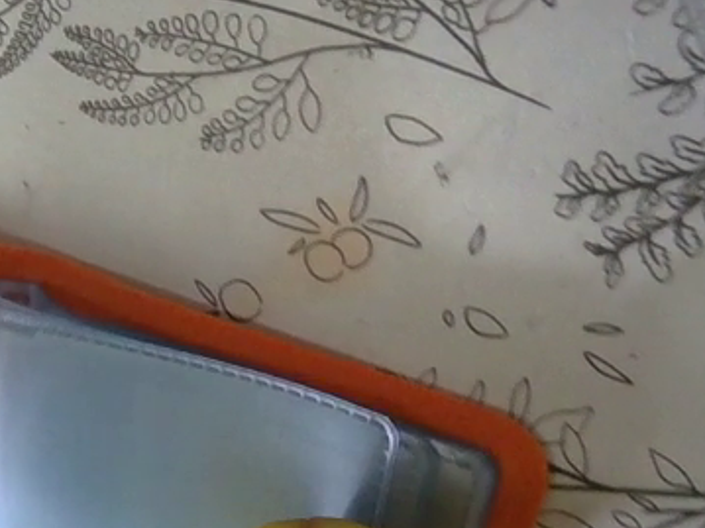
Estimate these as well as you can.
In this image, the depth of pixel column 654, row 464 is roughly 8.7cm.
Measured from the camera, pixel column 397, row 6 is 8.7cm away.
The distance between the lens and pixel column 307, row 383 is 9.4cm.
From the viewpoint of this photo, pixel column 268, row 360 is 9.6cm away.
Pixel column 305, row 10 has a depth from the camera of 9.0cm.
